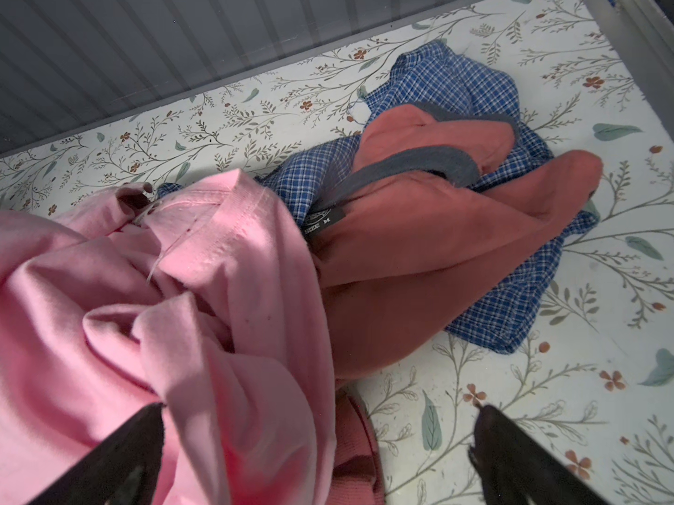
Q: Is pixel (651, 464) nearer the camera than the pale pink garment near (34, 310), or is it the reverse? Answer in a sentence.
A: The nearer one is the pale pink garment near (34, 310).
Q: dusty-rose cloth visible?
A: yep
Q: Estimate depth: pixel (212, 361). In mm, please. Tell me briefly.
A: About 115 millimeters.
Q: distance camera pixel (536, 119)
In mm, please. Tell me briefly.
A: Looks like 294 millimeters.
